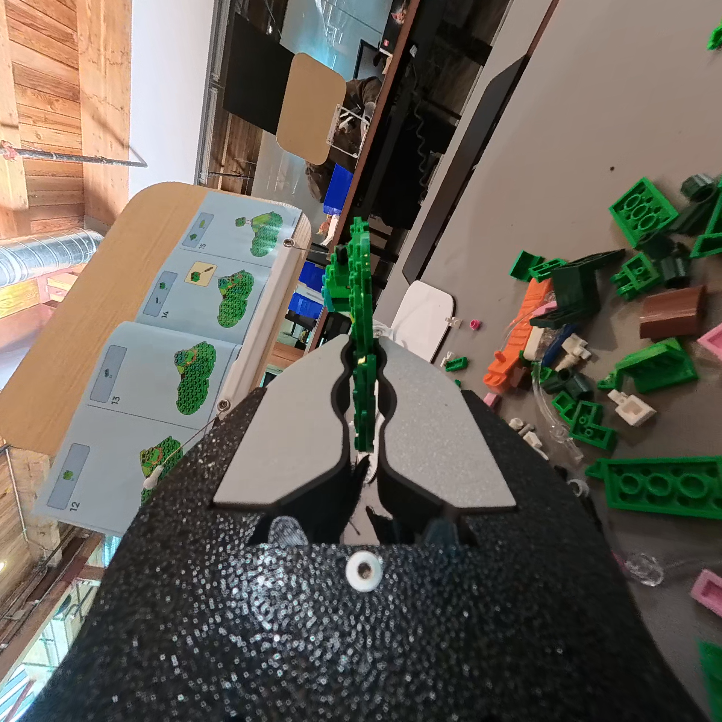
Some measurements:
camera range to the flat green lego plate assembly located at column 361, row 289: 108 millimetres
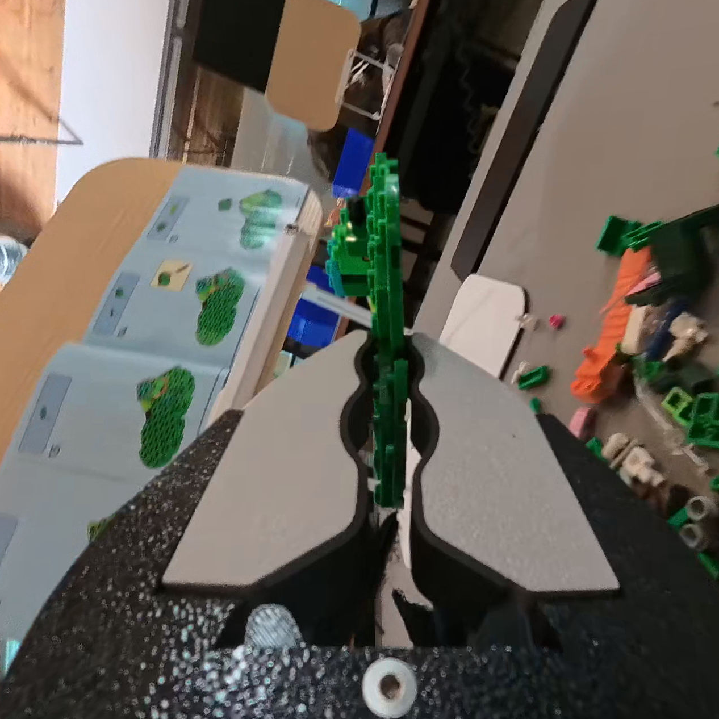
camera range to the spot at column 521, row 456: 83 millimetres
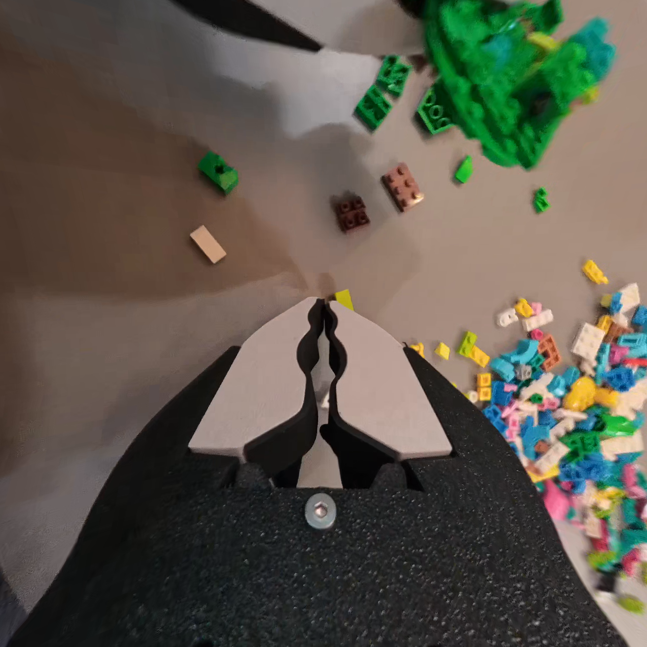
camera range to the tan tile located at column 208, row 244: 133 millimetres
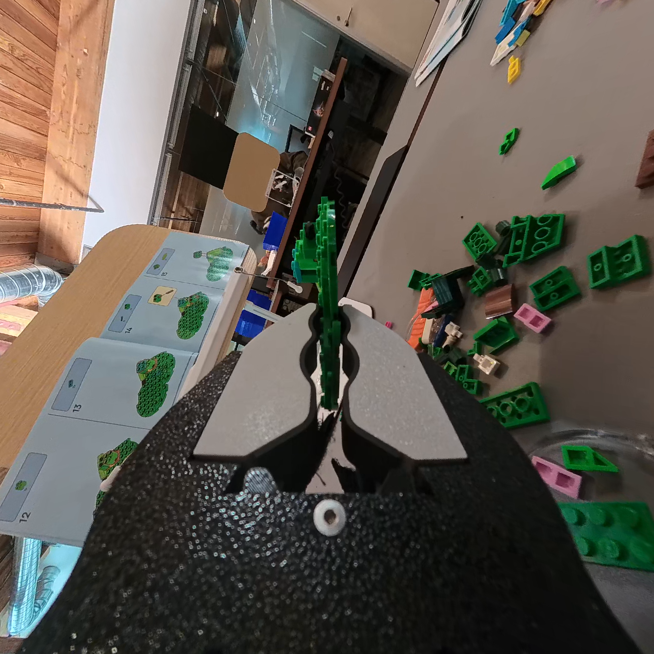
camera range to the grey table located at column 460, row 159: 247 millimetres
